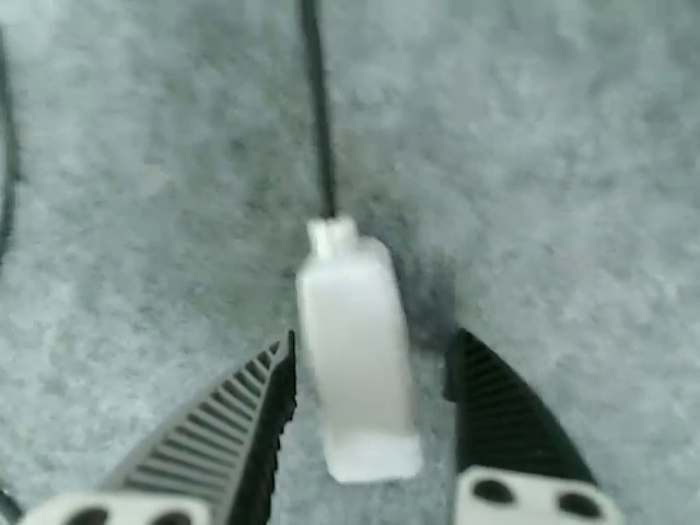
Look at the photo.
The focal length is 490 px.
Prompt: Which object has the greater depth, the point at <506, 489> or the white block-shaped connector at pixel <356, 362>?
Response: white block-shaped connector at pixel <356, 362>

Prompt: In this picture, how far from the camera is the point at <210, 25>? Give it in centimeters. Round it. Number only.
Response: 12

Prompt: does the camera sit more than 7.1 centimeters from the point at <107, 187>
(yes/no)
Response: Yes

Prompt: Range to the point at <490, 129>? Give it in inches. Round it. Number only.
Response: 5

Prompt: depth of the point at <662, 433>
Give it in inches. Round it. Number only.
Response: 5

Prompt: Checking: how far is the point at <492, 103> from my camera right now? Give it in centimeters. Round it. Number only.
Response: 11

